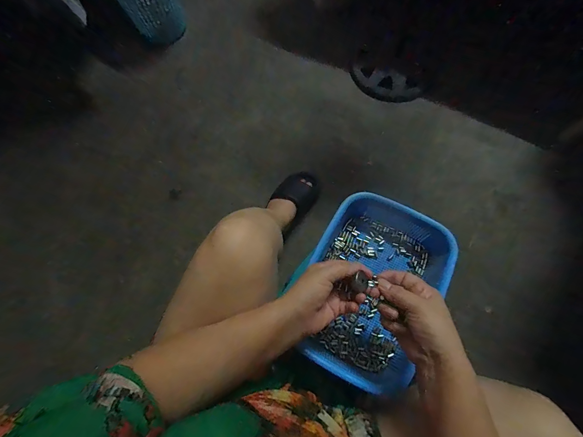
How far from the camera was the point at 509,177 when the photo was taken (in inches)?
33.69

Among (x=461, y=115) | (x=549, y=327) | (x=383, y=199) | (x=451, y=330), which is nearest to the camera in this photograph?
(x=451, y=330)

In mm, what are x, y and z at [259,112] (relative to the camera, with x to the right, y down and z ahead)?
(-115, -381, 1033)

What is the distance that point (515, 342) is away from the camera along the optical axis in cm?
70.5

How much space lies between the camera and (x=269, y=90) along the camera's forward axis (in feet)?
3.310

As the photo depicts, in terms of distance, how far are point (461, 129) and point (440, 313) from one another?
775mm

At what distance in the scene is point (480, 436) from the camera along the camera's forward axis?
0.292 metres

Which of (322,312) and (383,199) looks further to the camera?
(383,199)

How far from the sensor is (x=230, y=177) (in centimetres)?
108.2

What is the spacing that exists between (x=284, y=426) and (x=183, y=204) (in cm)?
82.8

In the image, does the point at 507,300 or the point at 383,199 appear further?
the point at 507,300

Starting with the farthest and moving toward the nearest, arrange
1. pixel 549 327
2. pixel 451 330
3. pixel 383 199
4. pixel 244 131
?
pixel 244 131 → pixel 549 327 → pixel 383 199 → pixel 451 330

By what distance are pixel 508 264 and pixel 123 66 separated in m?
1.312

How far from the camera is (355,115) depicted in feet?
3.284

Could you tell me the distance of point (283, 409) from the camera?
0.386 meters

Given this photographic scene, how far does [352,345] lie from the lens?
49.3 centimetres

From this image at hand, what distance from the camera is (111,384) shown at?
278 millimetres

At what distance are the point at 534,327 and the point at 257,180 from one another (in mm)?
905

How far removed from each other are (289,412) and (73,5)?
1029mm

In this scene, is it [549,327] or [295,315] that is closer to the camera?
[295,315]

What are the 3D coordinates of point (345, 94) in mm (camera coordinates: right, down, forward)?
(183, -421, 981)

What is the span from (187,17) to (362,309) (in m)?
1.157

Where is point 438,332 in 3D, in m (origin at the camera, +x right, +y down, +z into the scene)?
(0.167, 0.129, 0.327)
